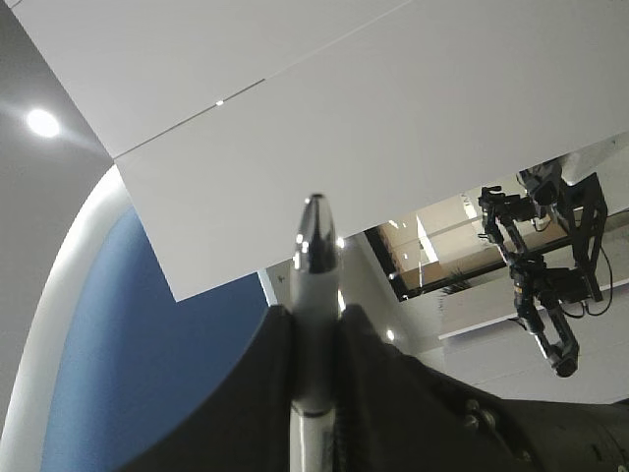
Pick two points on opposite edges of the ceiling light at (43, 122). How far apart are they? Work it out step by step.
Actual size ≈ 14.8 cm
Edges: (38, 134), (49, 112)
Apparent size = sqrt((49 - 38)^2 + (134 - 112)^2) = 25 px
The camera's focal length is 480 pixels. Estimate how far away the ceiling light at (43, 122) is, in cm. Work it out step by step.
Distance = focal length * actual size / apparent size = 480 * 14.8 / 25 = 284.2 cm
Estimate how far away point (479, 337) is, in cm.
371.0
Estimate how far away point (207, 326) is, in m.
3.01
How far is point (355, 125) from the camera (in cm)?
110.7
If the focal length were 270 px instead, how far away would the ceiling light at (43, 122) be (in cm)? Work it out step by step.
Distance = focal length * actual size / apparent size = 270 * 14.8 / 25 = 159.8 cm
